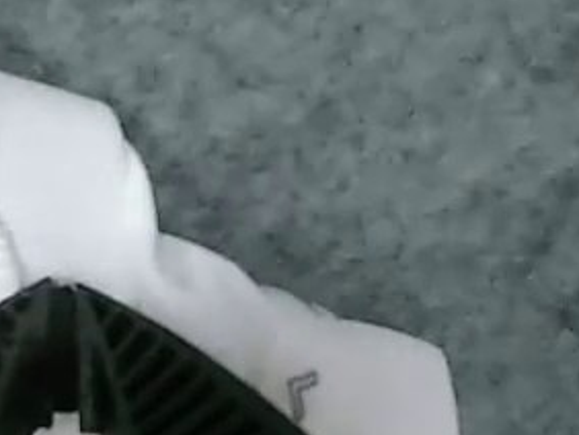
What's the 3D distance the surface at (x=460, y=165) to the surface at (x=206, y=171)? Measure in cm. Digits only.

3.3

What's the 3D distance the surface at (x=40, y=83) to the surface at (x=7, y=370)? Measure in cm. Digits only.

3.4

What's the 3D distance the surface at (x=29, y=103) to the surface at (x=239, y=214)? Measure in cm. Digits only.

3.1

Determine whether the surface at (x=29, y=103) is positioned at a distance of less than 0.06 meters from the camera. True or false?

False

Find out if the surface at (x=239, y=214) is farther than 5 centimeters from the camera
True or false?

True

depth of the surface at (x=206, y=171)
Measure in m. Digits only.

0.118

